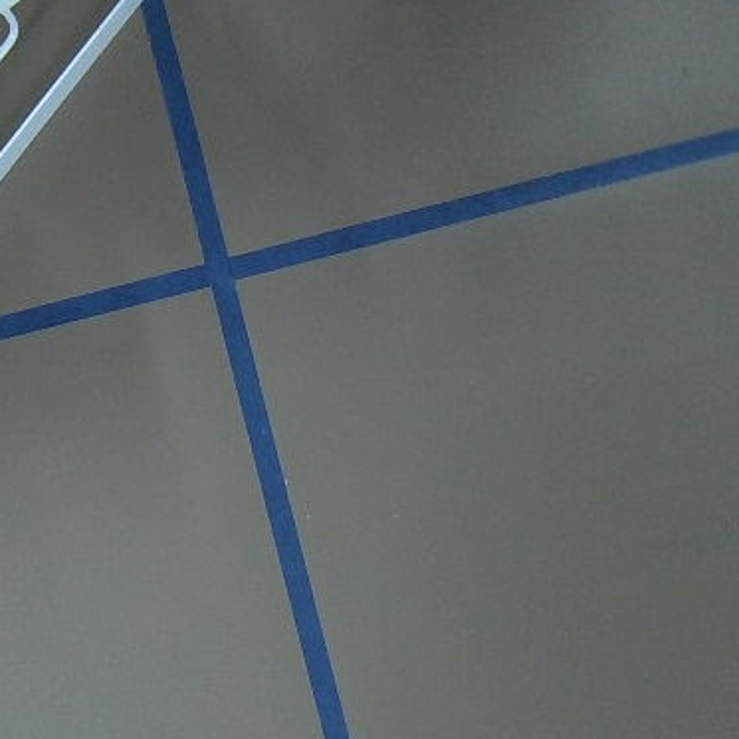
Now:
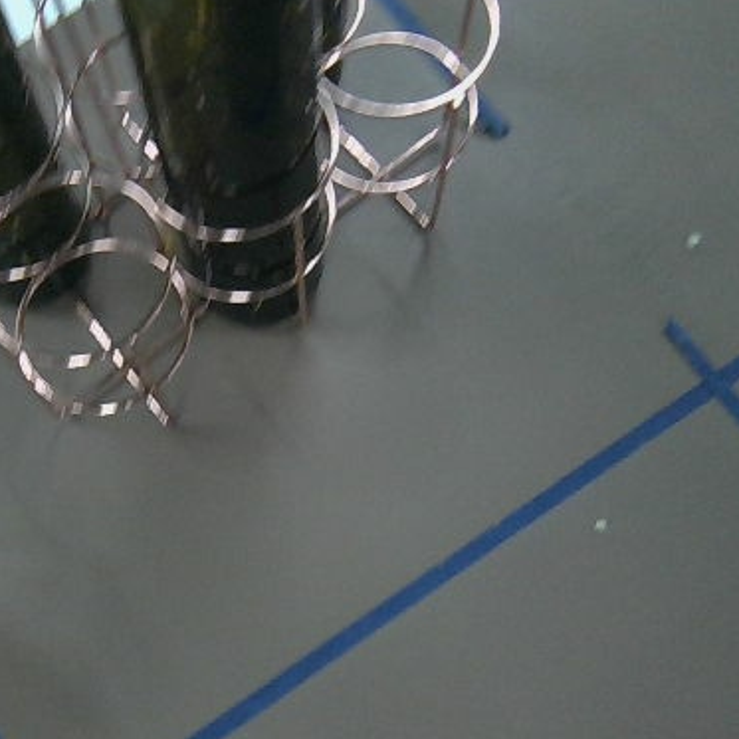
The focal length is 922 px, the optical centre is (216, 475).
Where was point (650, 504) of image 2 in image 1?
out of view
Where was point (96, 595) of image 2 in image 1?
[361, 10]
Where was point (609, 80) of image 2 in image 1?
out of view
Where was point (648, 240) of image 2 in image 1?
out of view
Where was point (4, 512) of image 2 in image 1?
out of view
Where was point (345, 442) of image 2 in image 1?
out of view
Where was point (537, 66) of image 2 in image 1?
out of view
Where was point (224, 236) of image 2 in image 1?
out of view
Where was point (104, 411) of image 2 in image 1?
out of view
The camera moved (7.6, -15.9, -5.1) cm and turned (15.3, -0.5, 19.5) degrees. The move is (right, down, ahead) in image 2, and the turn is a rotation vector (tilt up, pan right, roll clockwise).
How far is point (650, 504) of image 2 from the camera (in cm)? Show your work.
Same point in image 1: out of view, so can't triangulate
Depth ≈ 46.0 cm
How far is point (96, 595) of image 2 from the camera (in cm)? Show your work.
Same point in image 1: (361, 10)
Lens distortion: small
Without the rotation = (361, 10) rotated by (-15.3, 0.5, -19.5) degrees = (246, 264)
Disparity in y = 264 - 595 = -331 px
Pixels from centre = 264 - 475 = -211 px
Depth = (focal length × move down - pixels from centre × move ahead) / disparity = (922 × (-15.9) - (-211) × (-5.1)) / (-331) = (-14659.8 - 1076.1) / (-331) = -15735.9 / (-331) = 47.5 cm
